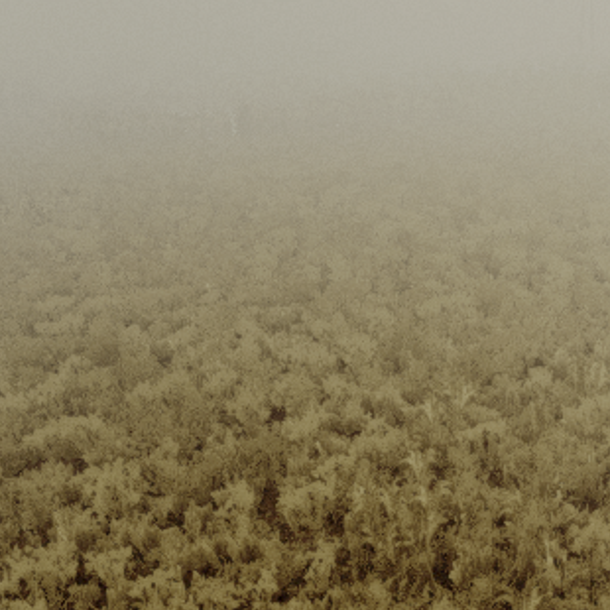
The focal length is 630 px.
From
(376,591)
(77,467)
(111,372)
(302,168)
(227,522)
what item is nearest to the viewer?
(376,591)

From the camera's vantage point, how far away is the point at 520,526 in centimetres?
583

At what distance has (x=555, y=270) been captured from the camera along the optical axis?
442 inches

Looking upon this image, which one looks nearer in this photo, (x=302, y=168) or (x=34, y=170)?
(x=302, y=168)

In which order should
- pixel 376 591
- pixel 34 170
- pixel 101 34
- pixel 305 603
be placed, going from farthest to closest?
pixel 101 34, pixel 34 170, pixel 305 603, pixel 376 591

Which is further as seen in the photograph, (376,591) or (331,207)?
(331,207)

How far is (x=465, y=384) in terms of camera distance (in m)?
7.78

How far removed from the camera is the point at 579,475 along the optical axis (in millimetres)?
6006

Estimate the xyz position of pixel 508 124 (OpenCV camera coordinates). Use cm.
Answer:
(927, -807, 2787)

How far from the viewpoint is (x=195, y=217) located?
55.9 feet

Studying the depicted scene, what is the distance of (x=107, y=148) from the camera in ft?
108

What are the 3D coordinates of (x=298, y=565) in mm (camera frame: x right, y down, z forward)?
(-42, 2457, 5838)

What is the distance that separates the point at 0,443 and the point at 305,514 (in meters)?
3.95

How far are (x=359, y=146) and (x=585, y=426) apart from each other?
20.6m

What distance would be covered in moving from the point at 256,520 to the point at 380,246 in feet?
28.5

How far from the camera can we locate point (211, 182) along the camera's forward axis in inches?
888

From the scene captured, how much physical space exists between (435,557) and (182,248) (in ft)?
37.7

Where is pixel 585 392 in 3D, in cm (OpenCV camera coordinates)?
(375, 117, 790)

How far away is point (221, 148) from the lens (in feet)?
95.3

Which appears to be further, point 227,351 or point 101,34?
point 101,34
